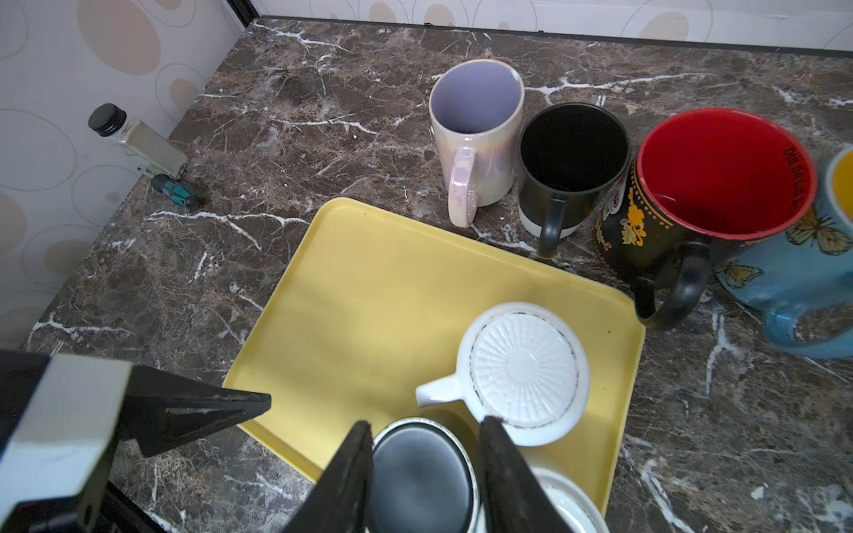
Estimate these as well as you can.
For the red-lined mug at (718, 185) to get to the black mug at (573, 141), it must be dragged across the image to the left.
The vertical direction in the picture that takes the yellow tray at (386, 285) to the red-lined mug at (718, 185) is up.
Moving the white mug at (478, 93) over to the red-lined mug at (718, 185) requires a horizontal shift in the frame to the right.
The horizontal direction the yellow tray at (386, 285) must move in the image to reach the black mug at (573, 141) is right.
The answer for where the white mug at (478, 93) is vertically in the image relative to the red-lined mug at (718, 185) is up.
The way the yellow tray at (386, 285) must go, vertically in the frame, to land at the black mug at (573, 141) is up.
